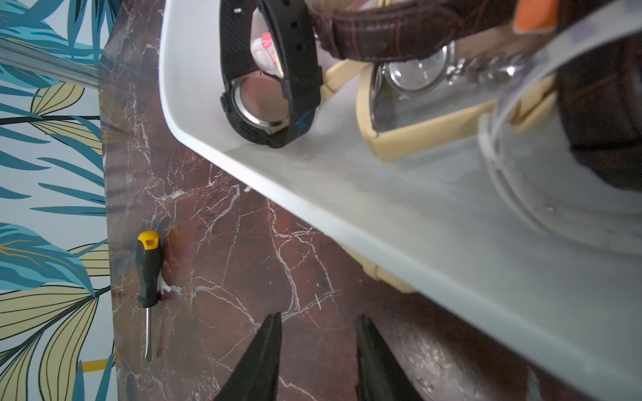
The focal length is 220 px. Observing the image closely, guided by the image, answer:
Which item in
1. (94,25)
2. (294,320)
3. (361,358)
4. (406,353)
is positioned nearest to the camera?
(361,358)

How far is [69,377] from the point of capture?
15.63 inches

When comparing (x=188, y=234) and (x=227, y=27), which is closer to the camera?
(x=227, y=27)

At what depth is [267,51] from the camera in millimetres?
138

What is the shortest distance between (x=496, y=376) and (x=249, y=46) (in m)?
0.195

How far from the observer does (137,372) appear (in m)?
0.328

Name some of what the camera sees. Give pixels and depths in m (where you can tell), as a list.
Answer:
- black watch (302, 70): 0.103 m
- storage box (347, 194)
- desk (240, 264): 0.192 m

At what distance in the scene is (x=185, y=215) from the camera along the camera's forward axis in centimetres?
25.1

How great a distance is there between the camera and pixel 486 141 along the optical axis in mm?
65

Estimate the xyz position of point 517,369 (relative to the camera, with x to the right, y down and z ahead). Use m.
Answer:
(0.081, 0.064, 0.090)

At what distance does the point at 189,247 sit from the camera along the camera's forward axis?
0.244m

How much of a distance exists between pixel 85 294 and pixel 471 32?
2.169ft

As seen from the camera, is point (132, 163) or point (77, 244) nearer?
point (132, 163)

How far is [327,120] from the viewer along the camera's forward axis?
140 millimetres

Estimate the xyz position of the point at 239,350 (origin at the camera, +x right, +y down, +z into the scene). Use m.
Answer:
(-0.064, 0.122, 0.192)

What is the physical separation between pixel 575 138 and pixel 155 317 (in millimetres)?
396

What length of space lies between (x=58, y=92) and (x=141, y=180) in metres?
0.398

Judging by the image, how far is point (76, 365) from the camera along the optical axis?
0.407 metres
